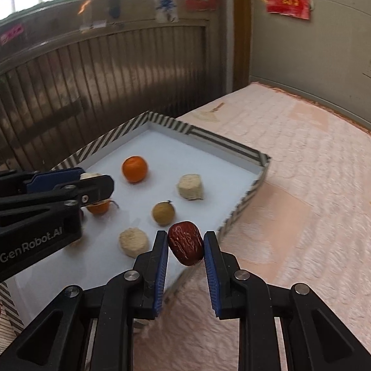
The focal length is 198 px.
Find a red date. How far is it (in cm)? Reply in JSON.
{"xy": [185, 242], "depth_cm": 11.2}
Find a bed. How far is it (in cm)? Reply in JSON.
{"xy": [325, 200], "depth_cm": 21.4}
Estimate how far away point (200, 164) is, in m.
0.269
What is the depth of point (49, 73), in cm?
25.6
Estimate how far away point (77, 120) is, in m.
0.355
